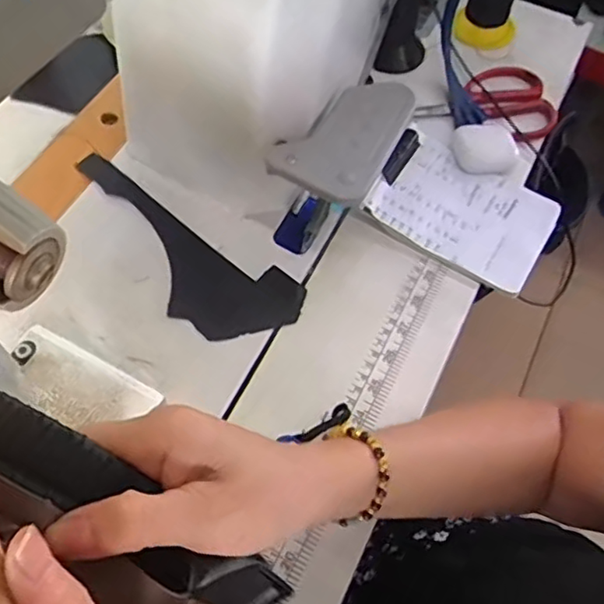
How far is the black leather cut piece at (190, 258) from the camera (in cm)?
46.3
